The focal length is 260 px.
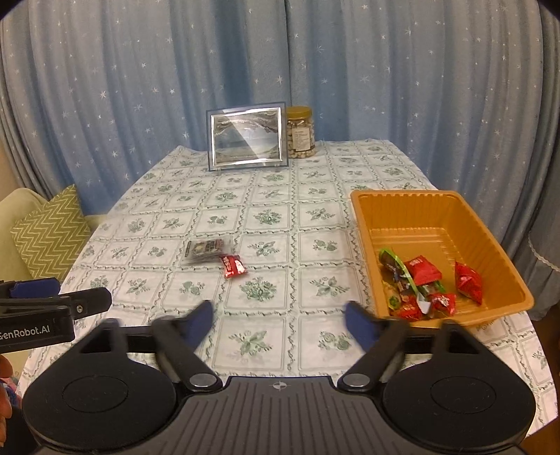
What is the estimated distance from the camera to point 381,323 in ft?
0.293

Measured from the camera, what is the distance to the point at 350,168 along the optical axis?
2.074 feet

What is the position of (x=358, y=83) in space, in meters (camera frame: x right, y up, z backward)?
(0.260, 0.524, -0.721)

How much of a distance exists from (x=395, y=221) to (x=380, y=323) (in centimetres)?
38.1

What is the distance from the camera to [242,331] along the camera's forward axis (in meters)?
0.310

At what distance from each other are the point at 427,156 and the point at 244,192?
78.7cm

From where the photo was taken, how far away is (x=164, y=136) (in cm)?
86.3

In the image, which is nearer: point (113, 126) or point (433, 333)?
point (433, 333)

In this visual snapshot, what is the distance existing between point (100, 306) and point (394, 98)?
96.3cm

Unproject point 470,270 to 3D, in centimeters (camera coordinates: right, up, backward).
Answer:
(25.7, -3.7, -28.2)

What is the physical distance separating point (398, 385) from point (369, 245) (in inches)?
11.02

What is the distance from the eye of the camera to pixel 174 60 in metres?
0.676

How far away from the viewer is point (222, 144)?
65.5cm

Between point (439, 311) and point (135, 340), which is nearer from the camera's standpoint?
point (135, 340)

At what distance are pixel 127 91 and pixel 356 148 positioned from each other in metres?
0.846

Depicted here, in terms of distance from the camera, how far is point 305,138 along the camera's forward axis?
686 millimetres

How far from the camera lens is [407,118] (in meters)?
0.820

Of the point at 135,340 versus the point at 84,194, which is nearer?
the point at 135,340

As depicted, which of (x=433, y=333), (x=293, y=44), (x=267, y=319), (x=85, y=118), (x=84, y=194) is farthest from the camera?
(x=84, y=194)

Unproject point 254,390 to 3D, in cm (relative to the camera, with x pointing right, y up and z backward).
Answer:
(-0.6, -3.4, -5.4)

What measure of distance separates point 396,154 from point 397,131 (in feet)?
0.798

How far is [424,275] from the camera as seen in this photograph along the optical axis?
30.9 centimetres

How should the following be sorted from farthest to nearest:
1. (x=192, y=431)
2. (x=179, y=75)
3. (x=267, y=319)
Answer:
(x=179, y=75) → (x=267, y=319) → (x=192, y=431)
